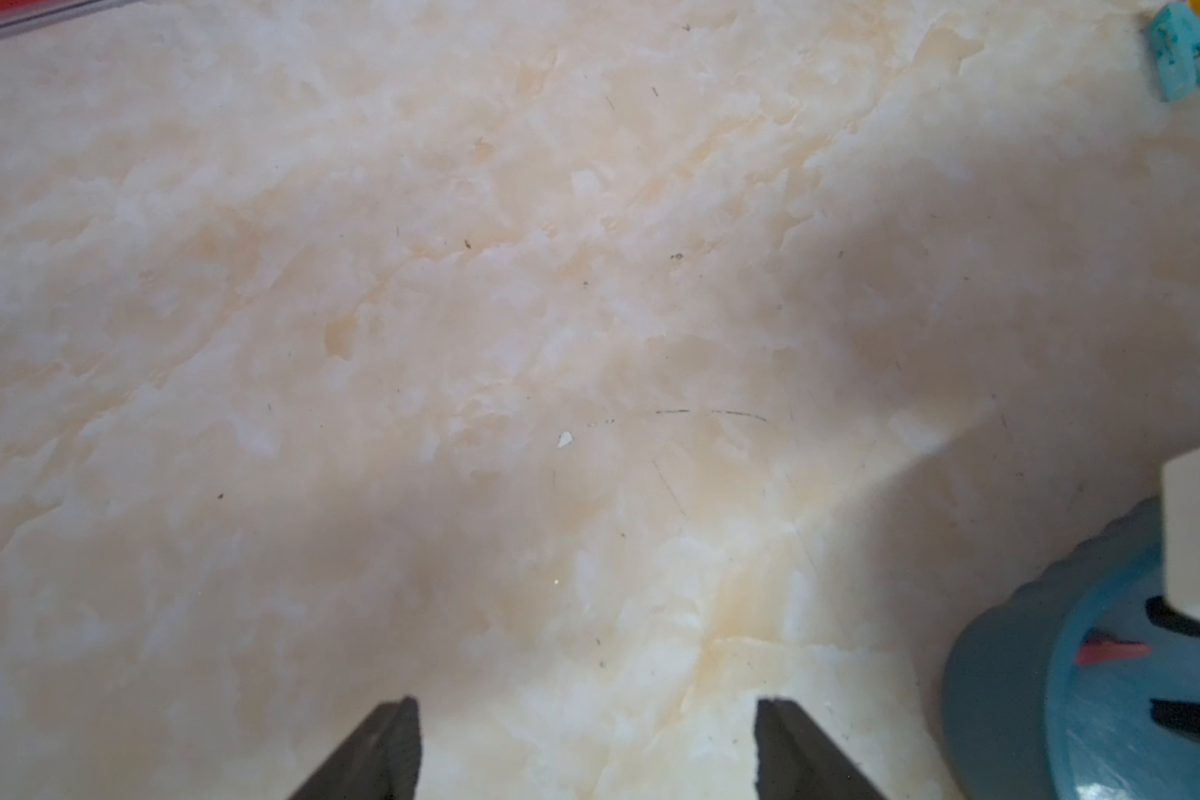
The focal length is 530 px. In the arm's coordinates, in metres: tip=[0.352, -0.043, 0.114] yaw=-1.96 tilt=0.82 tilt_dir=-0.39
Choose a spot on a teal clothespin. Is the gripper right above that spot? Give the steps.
Teal clothespin: pixel (1194, 61)
Going straight down, the gripper lands at: (581, 680)
Offset right in the picture ≈ 0.325 m
Offset up in the picture ≈ 0.280 m
Picture right, in the arm's axes = (cos(yaw), sin(yaw)) = (cos(-1.96), sin(-1.96)) = (-0.379, -0.925)
Picture up, in the arm's axes = (-sin(yaw), cos(yaw)) = (0.925, -0.379)
Move = offset right × picture right + offset up × picture up = 0.325 × (-0.379, -0.925) + 0.280 × (0.925, -0.379) = (0.136, -0.407) m
Target = tip + move = (0.352, -0.043) + (0.136, -0.407) = (0.488, -0.450) m
Length of the move = √(0.136² + (-0.407)²) = 0.429 m
Lined up (within 0.02 m)? 0.429 ≥ 0.02, so no
